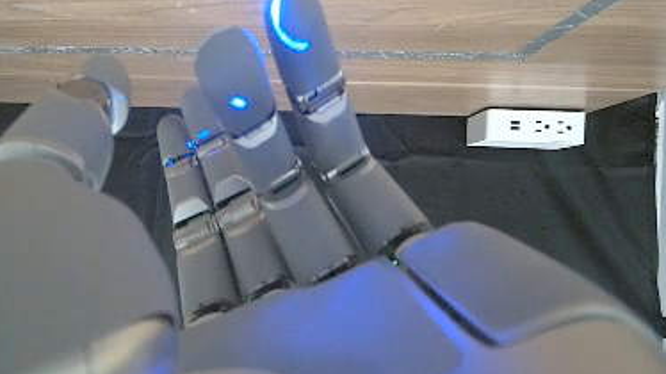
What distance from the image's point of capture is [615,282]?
695mm

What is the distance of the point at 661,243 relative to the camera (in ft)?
2.171

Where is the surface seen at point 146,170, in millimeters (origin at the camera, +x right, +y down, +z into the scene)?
(-325, -27, 645)

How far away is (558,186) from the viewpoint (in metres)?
0.703

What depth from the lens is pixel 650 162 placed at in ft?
2.224

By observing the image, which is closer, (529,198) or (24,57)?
(24,57)

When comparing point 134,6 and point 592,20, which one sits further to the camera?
point 592,20

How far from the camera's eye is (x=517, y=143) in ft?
2.185

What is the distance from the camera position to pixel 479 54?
1.393ft

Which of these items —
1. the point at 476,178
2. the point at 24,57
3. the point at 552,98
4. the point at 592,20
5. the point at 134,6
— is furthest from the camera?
the point at 476,178

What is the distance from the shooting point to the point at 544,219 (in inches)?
27.54

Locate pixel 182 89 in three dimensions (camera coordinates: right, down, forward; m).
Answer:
(-0.219, -0.129, 0.547)

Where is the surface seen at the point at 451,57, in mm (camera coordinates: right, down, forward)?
(113, -119, 432)

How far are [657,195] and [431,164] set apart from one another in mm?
305

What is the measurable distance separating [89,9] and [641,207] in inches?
30.51

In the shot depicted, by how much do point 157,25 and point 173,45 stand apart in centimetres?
4.7

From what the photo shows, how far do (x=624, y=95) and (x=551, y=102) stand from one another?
7.4cm

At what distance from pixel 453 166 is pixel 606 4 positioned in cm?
37.6

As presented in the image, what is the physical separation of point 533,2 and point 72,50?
43.5 cm

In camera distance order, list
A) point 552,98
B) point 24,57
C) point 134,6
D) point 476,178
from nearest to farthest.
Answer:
point 134,6 < point 24,57 < point 552,98 < point 476,178

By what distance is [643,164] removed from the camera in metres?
0.688

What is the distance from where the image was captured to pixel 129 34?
0.361 meters

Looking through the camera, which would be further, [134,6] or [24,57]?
[24,57]
